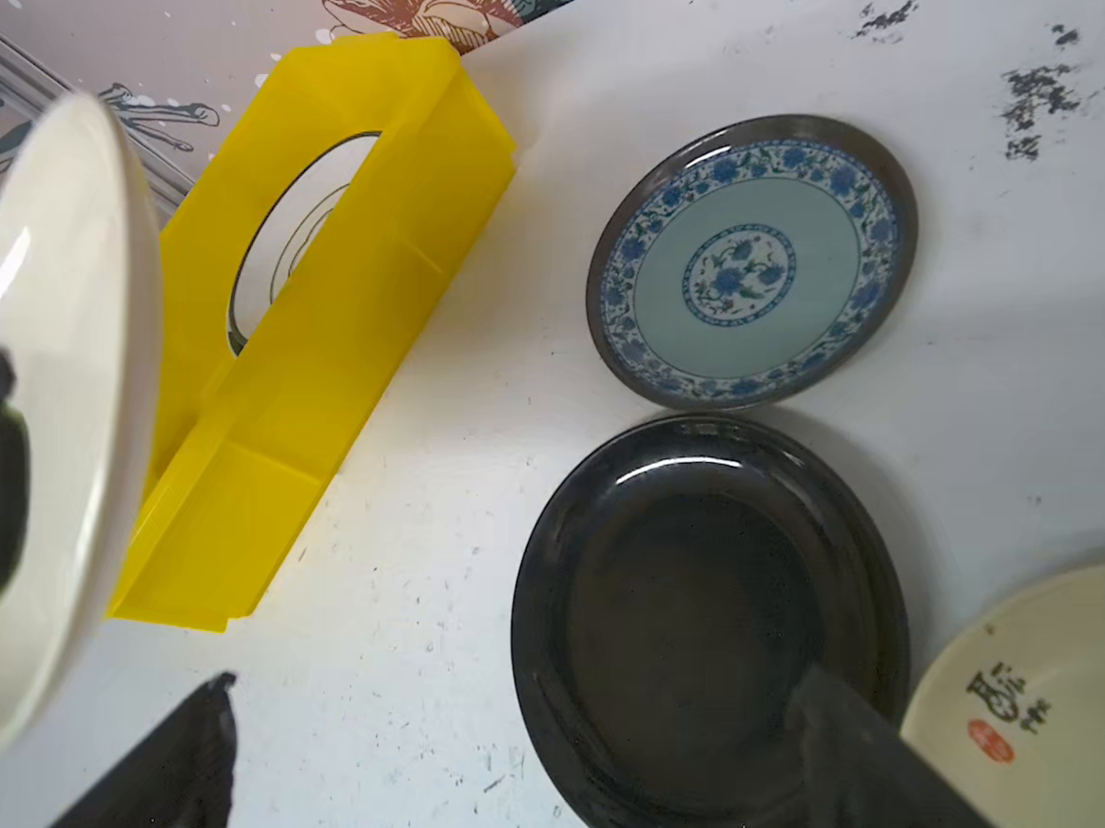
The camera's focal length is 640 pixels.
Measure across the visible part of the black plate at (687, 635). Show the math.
Real size ~ 15.0 cm
Opposite edges: (586, 824), (817, 456)
Size in the image = sqrt((817 - 586)**2 + (824 - 456)**2) = 434 px
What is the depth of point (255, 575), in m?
0.40
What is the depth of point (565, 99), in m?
0.46
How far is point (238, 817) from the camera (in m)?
0.34
